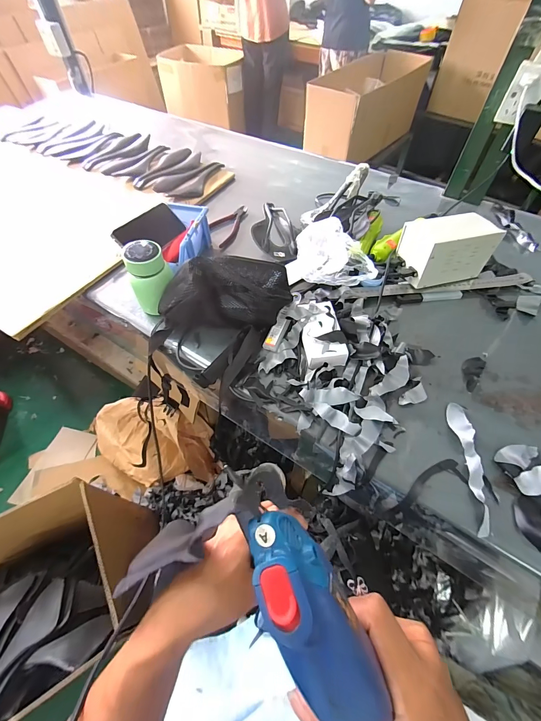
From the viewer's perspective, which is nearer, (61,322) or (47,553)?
(47,553)

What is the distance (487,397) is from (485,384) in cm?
2.1

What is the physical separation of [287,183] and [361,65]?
1868 mm

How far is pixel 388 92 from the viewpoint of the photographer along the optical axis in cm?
169.9

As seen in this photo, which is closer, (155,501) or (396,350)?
(396,350)

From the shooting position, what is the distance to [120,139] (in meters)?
1.014

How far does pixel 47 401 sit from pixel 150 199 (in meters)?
1.198

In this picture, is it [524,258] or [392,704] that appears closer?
[392,704]

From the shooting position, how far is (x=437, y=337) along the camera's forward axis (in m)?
0.663

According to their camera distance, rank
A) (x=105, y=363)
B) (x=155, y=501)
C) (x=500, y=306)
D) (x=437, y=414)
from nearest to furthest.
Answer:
1. (x=437, y=414)
2. (x=500, y=306)
3. (x=155, y=501)
4. (x=105, y=363)

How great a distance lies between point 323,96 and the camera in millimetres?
1623

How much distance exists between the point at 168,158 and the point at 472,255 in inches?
35.06

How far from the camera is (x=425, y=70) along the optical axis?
74.05 inches

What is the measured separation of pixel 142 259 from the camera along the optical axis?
0.499m

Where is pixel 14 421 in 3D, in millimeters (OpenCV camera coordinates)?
(-1210, 287, 1426)

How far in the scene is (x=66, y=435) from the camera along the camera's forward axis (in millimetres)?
1327

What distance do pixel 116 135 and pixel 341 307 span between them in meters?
1.056

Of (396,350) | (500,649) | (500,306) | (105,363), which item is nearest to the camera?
(396,350)

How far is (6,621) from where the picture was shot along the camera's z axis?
0.587m

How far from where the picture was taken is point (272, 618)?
132 mm

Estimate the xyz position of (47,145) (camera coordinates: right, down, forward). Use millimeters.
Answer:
(-756, -731, 1022)

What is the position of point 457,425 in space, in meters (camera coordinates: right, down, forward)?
(0.279, 0.097, 0.451)

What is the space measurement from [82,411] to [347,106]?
2.066 meters
